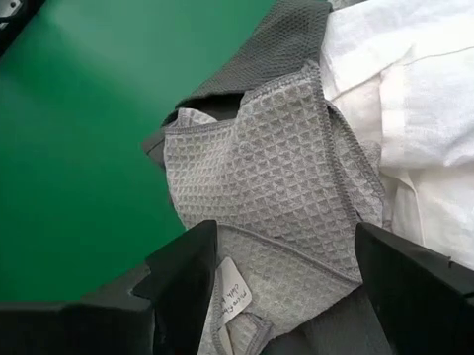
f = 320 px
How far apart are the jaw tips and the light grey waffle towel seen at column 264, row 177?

87 mm

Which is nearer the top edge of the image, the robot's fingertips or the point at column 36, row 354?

The robot's fingertips

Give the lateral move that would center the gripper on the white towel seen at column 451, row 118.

91 mm to the right

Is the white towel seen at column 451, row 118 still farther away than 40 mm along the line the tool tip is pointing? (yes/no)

Yes

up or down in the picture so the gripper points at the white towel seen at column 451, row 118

Up

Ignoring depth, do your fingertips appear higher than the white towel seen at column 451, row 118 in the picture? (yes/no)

No

